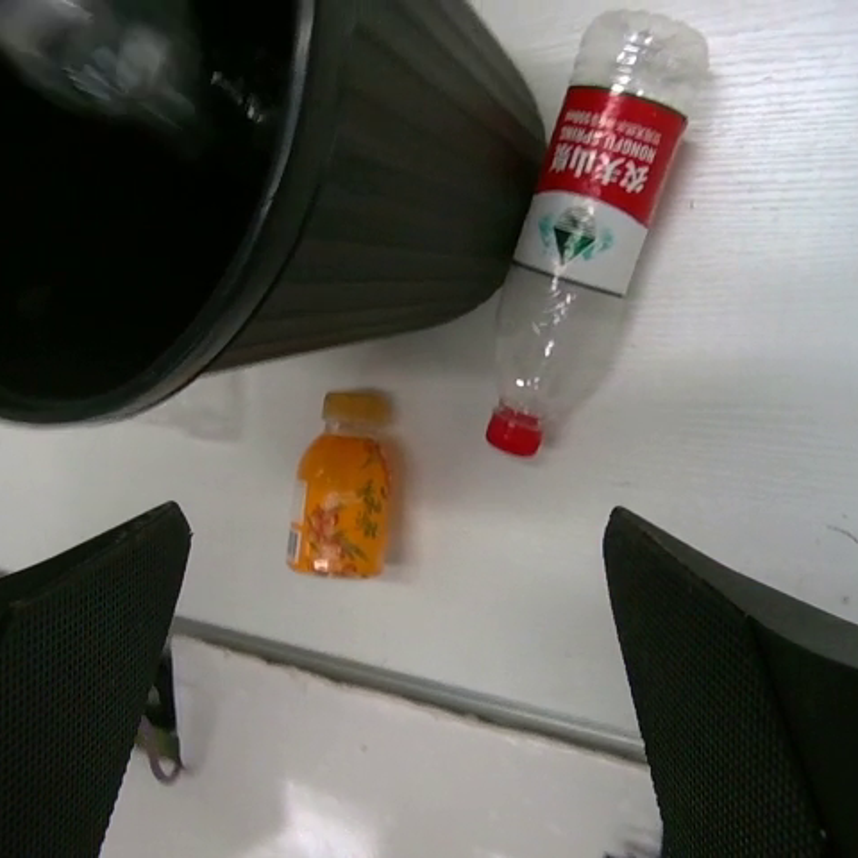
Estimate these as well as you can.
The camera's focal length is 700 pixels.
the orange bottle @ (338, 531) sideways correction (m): 0.047 left
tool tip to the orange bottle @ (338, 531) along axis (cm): 14.6
